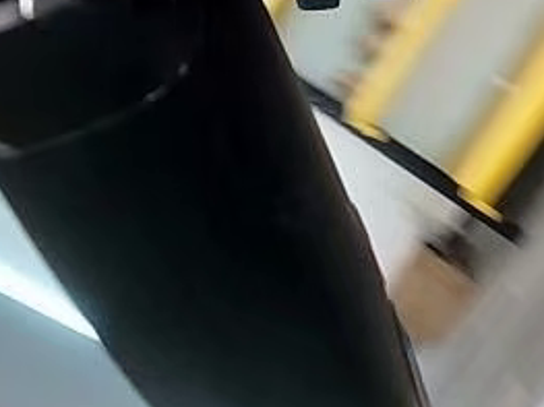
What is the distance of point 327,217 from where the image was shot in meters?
0.06

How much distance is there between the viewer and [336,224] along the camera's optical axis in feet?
0.21

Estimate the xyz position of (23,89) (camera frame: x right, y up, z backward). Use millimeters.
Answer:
(-19, 9, -49)

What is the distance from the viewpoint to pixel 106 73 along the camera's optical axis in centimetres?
4.9

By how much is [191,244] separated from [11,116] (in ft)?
0.06

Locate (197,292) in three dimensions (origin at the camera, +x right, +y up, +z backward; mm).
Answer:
(-7, -8, -60)

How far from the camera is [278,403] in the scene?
0.07 meters

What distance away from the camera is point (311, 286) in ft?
0.21

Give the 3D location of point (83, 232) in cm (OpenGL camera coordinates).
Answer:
(-1.6, -0.2, -5.6)

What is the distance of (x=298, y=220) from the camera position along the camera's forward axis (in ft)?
0.20

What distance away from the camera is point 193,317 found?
62 millimetres

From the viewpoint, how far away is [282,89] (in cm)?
5.7

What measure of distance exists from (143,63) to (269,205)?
0.02 meters

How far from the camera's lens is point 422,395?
0.293ft
